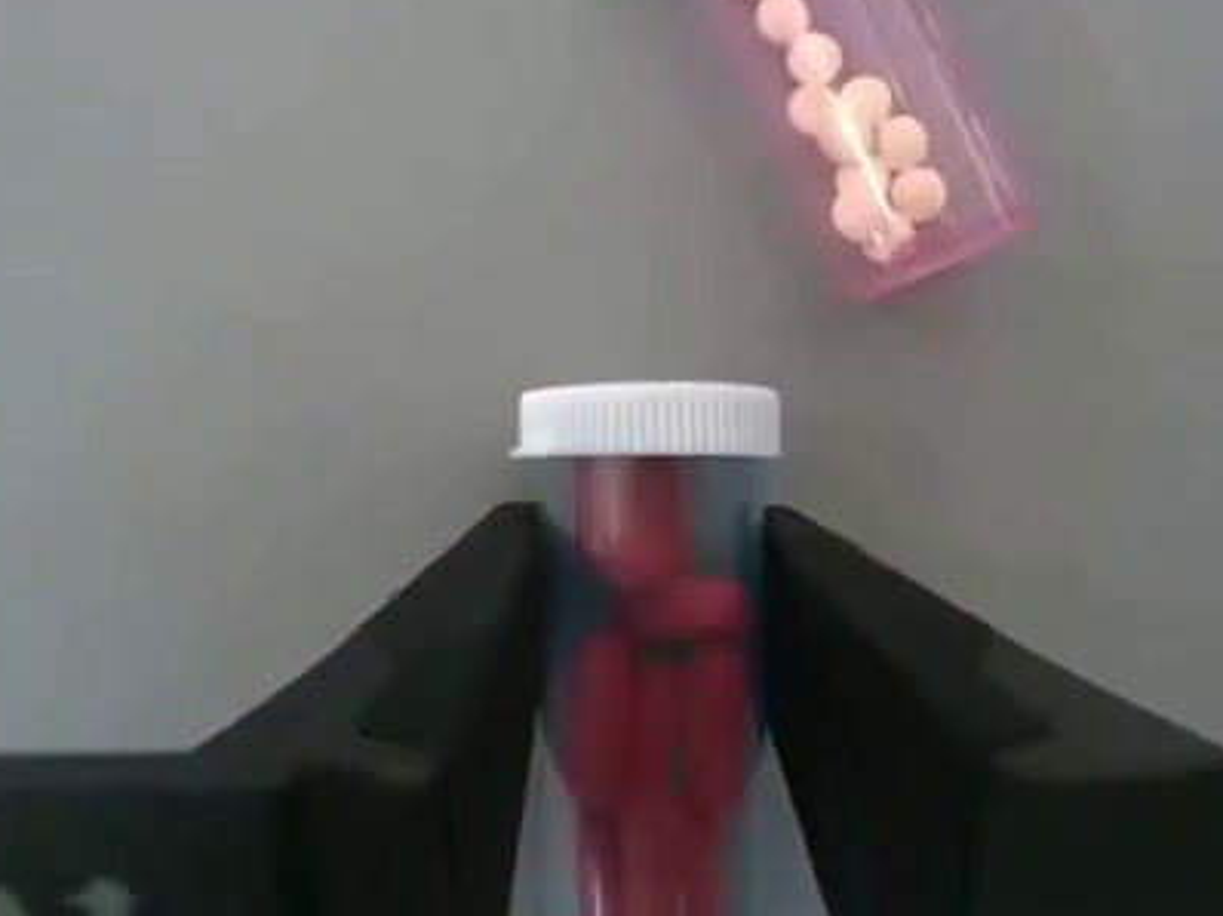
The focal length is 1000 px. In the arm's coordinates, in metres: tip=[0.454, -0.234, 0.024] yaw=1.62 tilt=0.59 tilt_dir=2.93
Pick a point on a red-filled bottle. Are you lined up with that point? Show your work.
Red-filled bottle: pixel (646, 619)
Spot straight below the gripper: (647, 548)
Offset right in the image ~ -0.005 m
Offset up in the image ~ -0.008 m
Image right, in the arm's axes = (cos(yaw), sin(yaw)) = (cos(1.62), sin(1.62)) = (-0.049, 0.999)
Image up, in the arm's axes = (-sin(yaw), cos(yaw)) = (-0.999, -0.049)
Move = offset right * image right + offset up * image up = -0.005 * (-0.049, 0.999) + (-0.008) * (-0.999, -0.049) = (0.008, -0.005) m
New position = tip + move = (0.454, -0.234) + (0.008, -0.005) = (0.462, -0.239) m
Length of the move = sqrt(0.008**2 + (-0.005)**2) = 0.009 m
Lined up (within 0.02 m)? 0.009 < 0.02, so yes
